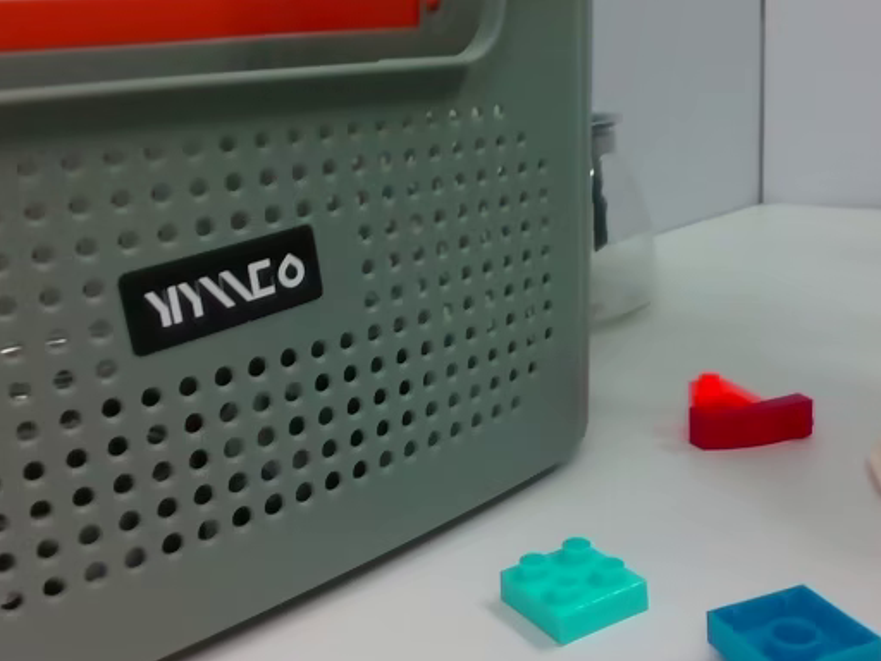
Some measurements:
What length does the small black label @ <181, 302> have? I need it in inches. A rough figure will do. Around 2 in
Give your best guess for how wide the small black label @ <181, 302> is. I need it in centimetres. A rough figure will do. Around 2 cm
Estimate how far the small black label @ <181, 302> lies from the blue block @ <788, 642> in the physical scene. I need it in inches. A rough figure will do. Around 7 in
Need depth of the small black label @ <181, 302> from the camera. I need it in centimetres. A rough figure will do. Around 27 cm
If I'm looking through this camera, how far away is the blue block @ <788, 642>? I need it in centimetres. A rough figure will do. Around 27 cm
